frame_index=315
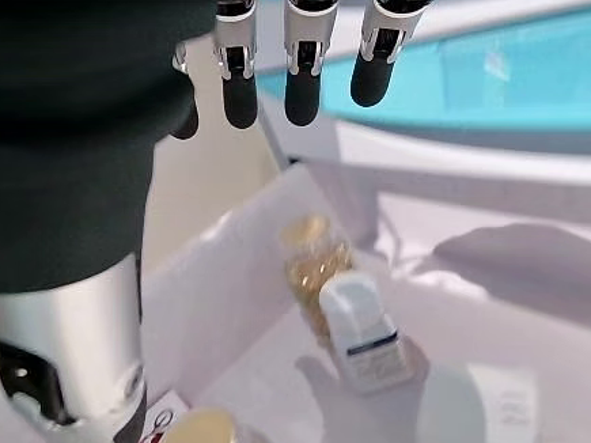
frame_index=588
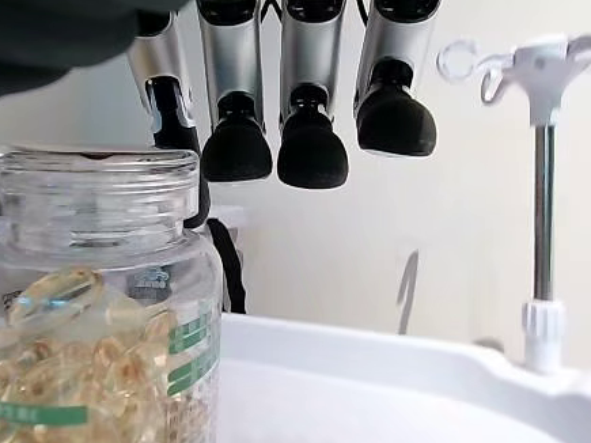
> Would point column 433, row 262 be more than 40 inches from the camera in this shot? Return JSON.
{"result": false}
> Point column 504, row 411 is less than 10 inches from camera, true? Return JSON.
{"result": false}
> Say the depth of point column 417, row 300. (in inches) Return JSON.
{"result_in": 24.2}
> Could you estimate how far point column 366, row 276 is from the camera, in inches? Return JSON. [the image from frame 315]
{"result_in": 10.5}
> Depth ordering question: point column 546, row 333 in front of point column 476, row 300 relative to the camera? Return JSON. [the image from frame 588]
{"result": true}
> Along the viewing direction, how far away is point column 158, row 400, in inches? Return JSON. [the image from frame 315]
{"result_in": 11.4}
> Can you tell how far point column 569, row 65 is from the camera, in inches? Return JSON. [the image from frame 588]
{"result_in": 15.8}
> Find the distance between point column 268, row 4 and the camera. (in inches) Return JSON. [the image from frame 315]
{"result_in": 11.3}
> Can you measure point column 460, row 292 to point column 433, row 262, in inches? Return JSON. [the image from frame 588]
{"result_in": 2.1}
